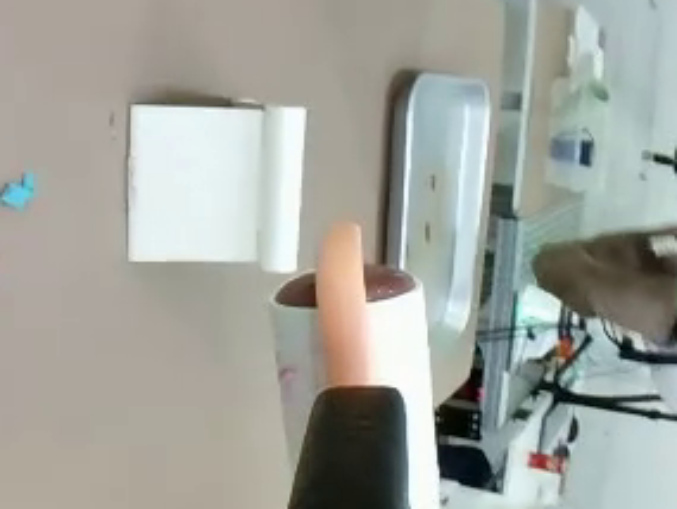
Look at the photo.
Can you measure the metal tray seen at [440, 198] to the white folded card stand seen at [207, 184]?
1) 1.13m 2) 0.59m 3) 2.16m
2
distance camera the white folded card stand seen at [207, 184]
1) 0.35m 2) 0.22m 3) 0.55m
3
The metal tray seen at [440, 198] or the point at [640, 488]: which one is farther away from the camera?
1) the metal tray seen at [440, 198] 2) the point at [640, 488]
2
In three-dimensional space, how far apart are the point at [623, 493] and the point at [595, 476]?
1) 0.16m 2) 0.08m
1
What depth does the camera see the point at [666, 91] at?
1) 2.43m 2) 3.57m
2
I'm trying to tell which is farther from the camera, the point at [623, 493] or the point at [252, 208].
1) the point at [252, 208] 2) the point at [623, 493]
2
